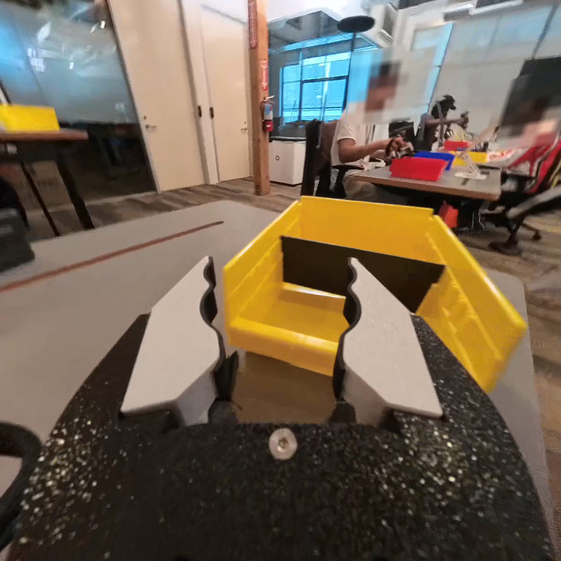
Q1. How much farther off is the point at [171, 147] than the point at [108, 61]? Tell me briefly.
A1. By about 2.9 feet.

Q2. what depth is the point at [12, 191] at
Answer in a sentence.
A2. It's 4.9 feet away.

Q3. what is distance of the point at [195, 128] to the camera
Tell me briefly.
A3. Somewhere near 12.9 feet.

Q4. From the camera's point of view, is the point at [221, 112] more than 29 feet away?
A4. no

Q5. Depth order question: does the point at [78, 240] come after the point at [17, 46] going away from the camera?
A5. no

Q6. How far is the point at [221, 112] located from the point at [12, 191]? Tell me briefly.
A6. 11.9 feet

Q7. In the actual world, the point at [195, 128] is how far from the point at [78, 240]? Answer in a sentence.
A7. I'd say 14.2 feet.

